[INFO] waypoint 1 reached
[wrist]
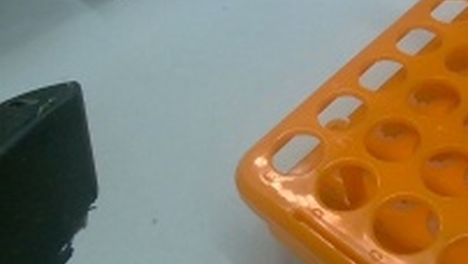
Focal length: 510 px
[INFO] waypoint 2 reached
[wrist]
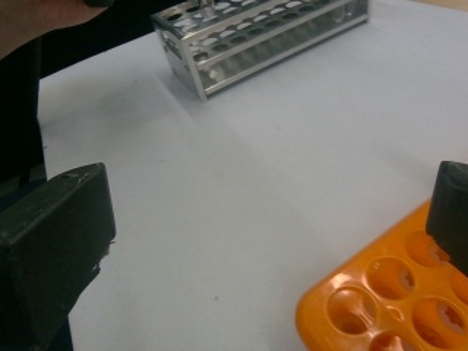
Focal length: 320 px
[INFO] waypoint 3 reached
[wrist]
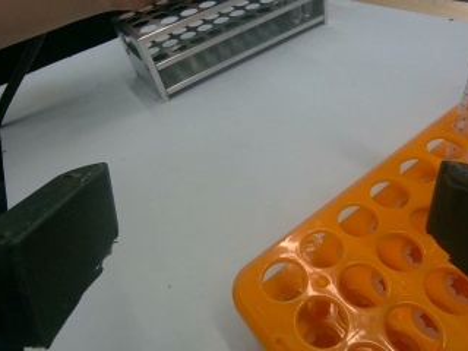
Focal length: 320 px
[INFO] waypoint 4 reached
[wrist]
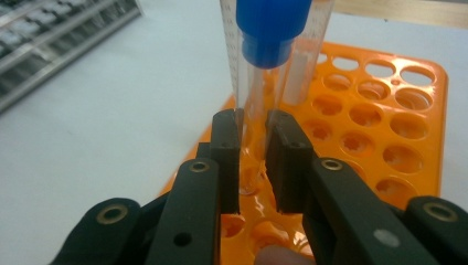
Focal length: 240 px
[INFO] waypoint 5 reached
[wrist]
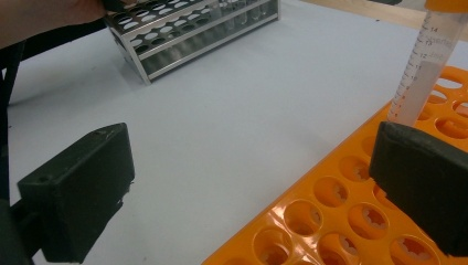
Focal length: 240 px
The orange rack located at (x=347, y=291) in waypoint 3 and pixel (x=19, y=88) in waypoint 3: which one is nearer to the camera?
the orange rack located at (x=347, y=291) in waypoint 3

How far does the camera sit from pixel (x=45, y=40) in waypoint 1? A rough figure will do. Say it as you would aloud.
thirty-eight centimetres

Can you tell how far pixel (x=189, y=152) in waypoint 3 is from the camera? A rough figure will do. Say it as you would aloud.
twenty-nine centimetres

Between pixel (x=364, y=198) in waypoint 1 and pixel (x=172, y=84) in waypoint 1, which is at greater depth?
pixel (x=172, y=84) in waypoint 1

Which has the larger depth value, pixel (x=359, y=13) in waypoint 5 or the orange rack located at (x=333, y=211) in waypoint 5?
pixel (x=359, y=13) in waypoint 5

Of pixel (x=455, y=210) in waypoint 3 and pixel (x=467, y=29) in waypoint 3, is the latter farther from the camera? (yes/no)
yes

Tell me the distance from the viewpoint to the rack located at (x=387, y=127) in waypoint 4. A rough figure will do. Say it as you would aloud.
fourteen centimetres

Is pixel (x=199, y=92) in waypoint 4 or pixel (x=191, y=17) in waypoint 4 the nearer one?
pixel (x=199, y=92) in waypoint 4

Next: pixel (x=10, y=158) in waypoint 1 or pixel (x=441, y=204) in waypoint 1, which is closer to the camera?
pixel (x=10, y=158) in waypoint 1

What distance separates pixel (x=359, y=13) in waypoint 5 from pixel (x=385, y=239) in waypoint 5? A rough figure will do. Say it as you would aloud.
forty-two centimetres

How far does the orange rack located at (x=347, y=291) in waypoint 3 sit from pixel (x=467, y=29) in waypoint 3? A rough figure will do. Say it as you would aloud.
thirty-six centimetres

